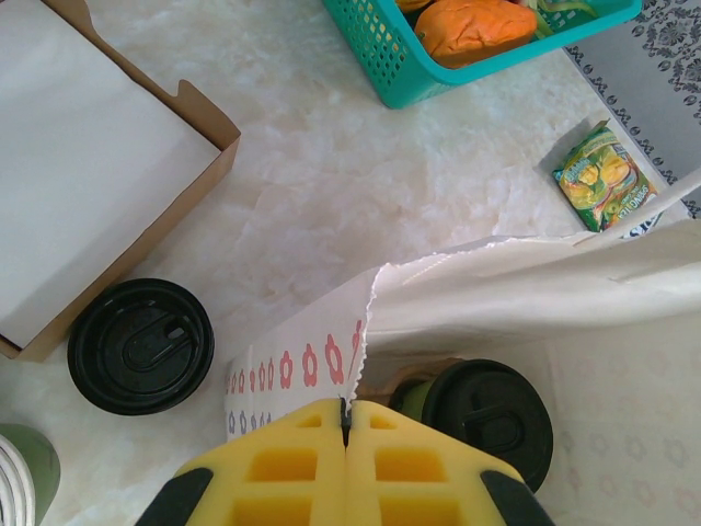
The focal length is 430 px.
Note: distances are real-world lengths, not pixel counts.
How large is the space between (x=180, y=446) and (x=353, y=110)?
33.8cm

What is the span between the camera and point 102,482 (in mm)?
285

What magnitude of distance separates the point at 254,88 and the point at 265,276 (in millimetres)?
180

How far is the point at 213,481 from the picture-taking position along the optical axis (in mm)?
61

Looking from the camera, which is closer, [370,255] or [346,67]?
[370,255]

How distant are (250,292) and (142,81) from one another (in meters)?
0.19

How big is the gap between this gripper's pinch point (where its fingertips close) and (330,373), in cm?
2.6

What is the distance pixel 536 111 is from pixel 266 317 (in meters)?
0.42

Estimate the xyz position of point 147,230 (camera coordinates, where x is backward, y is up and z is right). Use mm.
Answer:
(-284, 24, -130)

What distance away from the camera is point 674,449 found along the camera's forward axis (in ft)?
0.74

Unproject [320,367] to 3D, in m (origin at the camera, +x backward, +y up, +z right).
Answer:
(-0.127, -0.030, -0.007)

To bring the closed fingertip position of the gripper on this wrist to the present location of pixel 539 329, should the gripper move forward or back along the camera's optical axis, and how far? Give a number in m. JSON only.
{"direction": "forward", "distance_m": 0.175}

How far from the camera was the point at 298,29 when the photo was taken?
0.43 m

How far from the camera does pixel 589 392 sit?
0.27 meters

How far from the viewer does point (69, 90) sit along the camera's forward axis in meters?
0.32

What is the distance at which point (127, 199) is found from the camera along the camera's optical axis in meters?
0.32

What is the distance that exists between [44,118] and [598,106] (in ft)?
2.09

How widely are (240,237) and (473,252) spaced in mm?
261

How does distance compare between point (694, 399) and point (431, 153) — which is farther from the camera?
point (431, 153)

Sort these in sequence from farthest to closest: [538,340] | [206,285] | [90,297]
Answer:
[206,285] > [538,340] > [90,297]

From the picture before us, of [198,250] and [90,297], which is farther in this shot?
[198,250]

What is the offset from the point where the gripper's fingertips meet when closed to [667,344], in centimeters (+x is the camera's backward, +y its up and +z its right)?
(-14.0, -0.9, 17.7)

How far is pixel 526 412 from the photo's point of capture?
0.26 meters

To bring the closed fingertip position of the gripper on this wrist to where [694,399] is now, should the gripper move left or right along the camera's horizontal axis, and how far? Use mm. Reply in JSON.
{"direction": "right", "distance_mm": 179}

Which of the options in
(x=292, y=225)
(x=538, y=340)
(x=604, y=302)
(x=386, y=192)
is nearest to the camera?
(x=604, y=302)

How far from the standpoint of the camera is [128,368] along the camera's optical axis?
0.29 meters

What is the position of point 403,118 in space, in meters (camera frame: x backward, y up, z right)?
(-0.453, 0.155, 0.064)
